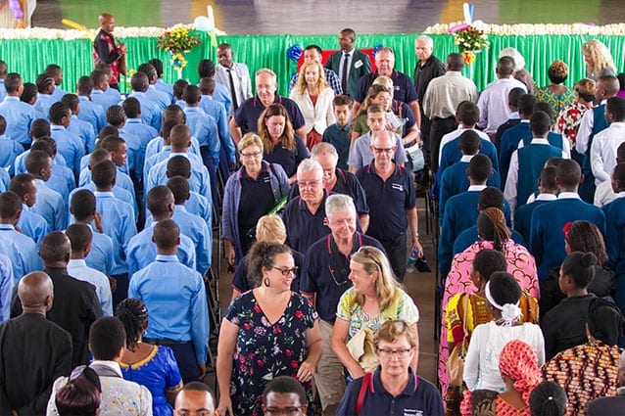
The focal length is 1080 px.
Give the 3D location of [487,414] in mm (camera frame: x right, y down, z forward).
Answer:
(911, 1077, 5645)

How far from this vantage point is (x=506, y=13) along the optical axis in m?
24.6

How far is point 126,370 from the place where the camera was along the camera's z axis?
20.0 feet

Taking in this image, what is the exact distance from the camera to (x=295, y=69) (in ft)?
54.3

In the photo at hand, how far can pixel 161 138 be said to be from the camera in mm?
10664

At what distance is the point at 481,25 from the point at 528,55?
0.91 meters

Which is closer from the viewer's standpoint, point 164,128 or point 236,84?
point 164,128

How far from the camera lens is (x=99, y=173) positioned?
28.0 feet

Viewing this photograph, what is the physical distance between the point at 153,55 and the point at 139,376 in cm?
1135

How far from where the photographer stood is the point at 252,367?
6.38m

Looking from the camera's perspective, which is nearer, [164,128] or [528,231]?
[528,231]

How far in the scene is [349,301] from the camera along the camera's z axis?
6.55 meters

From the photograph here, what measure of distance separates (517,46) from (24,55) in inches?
301

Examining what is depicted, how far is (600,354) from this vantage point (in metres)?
5.85

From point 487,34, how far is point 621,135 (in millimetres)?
6519

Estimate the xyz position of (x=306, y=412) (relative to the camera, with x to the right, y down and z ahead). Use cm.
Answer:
(-4, 116, 615)

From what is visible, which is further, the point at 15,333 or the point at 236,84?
the point at 236,84

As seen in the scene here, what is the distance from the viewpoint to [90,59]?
16922mm

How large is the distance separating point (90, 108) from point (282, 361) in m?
6.94

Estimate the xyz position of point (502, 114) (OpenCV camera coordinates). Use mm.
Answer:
(2181, -1082, 12469)

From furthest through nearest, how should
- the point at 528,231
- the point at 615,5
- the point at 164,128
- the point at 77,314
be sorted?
the point at 615,5 > the point at 164,128 > the point at 528,231 > the point at 77,314

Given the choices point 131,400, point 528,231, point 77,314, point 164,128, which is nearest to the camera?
point 131,400

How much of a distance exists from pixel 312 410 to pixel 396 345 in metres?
1.58
